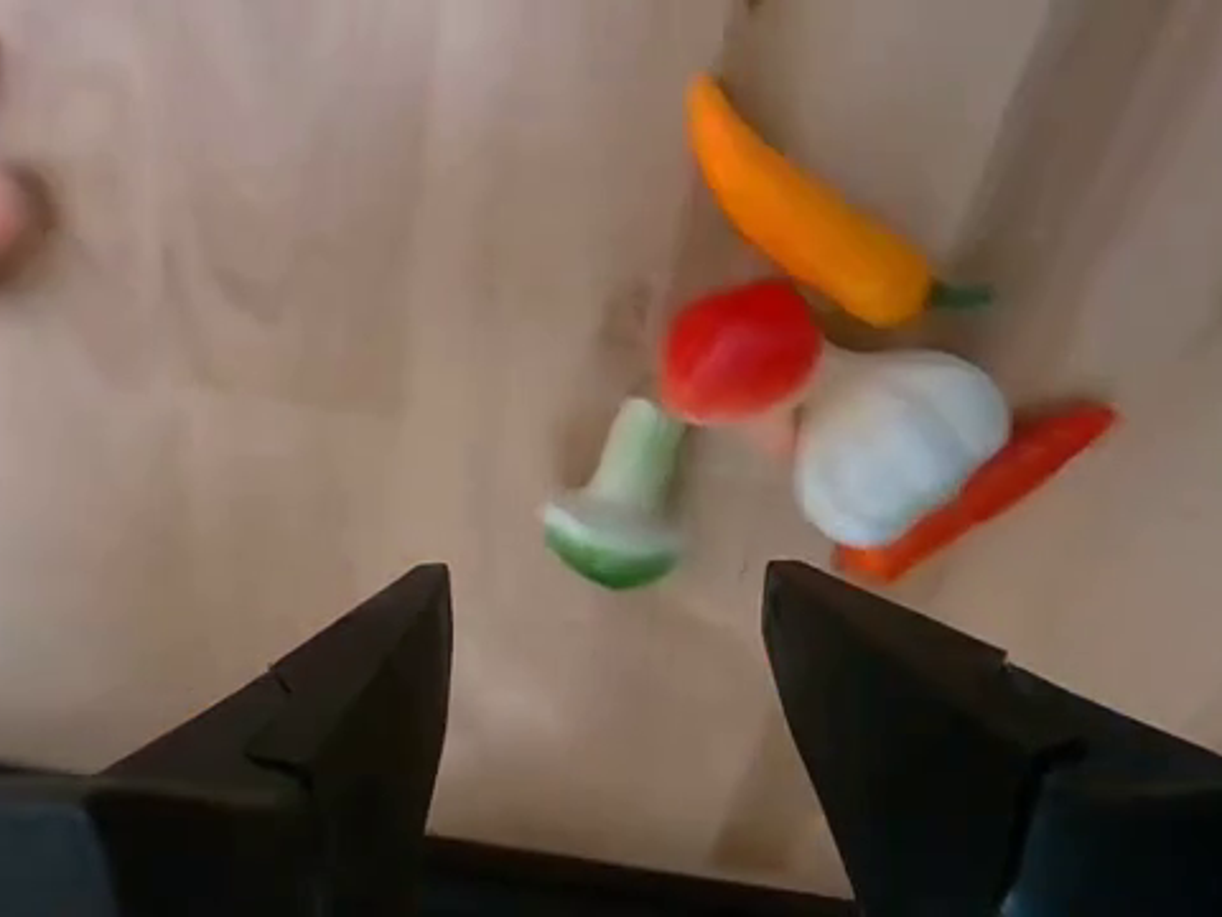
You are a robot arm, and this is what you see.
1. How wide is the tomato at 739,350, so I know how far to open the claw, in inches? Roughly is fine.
1 in.
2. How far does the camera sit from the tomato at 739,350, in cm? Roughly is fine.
13 cm.
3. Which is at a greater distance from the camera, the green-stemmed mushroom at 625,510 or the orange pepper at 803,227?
The green-stemmed mushroom.
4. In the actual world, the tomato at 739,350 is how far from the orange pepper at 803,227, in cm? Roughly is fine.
2 cm.
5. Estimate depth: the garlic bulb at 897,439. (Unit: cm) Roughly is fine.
13 cm.
